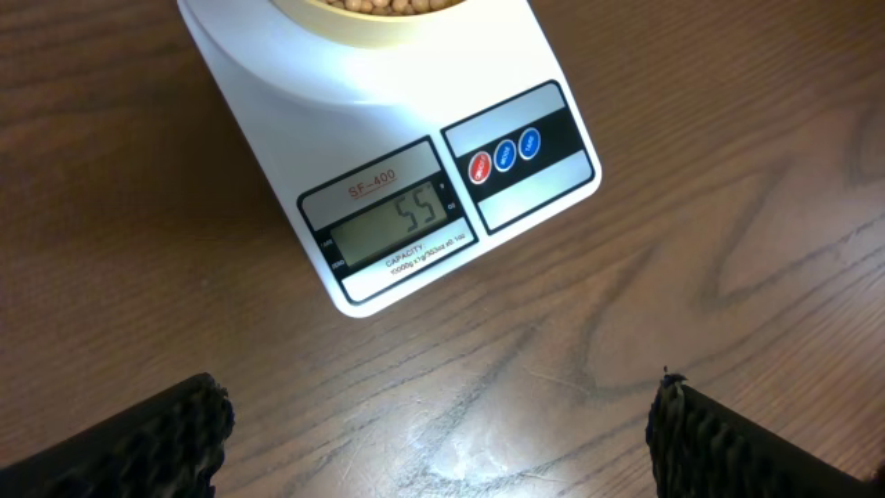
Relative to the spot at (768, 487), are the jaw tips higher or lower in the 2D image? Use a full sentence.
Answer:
The jaw tips are higher in the 2D image.
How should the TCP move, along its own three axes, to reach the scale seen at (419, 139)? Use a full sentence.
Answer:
The hand-frame displacement from the fingertips to the scale seen at (419, 139) is 1.2 centimetres left, 2.7 centimetres up and 13.8 centimetres forward.
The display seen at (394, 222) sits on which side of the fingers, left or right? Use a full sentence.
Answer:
The side of the gripper that the display seen at (394, 222) is on is the left.
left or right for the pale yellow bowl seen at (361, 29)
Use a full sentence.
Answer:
Horizontally, the pale yellow bowl seen at (361, 29) is offset from the gripper to the left.
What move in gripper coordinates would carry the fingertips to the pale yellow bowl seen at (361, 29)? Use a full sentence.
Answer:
In gripper coordinates, the offset from the fingertips to the pale yellow bowl seen at (361, 29) is 2.9 centimetres left, 7.2 centimetres up and 10.1 centimetres forward.
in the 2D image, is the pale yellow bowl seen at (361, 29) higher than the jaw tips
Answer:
Yes.
